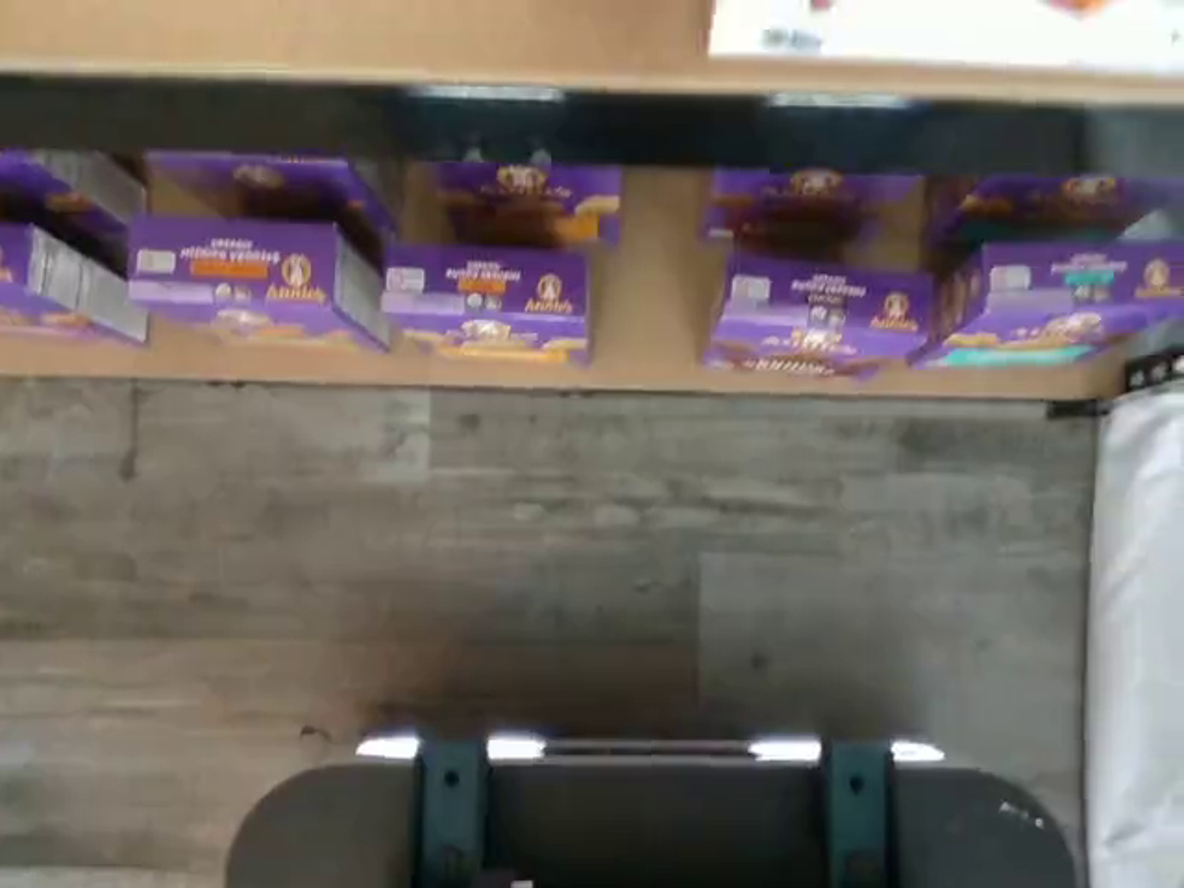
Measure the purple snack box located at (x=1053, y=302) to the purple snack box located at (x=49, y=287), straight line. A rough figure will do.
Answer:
Close to 68 cm.
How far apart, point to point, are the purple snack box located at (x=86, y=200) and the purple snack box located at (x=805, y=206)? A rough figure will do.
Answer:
That's roughly 54 cm.
